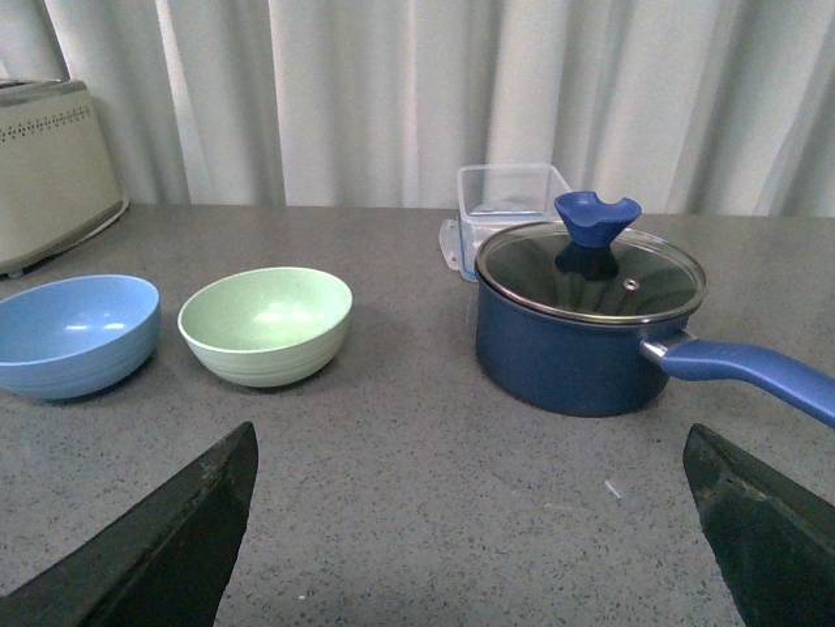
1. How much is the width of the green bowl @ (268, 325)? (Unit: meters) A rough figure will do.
The green bowl @ (268, 325) measures 0.13 meters across.
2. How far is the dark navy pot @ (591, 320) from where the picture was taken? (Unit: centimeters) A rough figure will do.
In camera coordinates, the dark navy pot @ (591, 320) has a depth of 33 centimeters.
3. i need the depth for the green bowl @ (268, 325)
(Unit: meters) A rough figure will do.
Measured from the camera, the green bowl @ (268, 325) is 0.47 meters away.
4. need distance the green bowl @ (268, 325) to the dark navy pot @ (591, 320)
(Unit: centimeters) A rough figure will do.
Between the green bowl @ (268, 325) and the dark navy pot @ (591, 320), the distance is 28 centimeters.
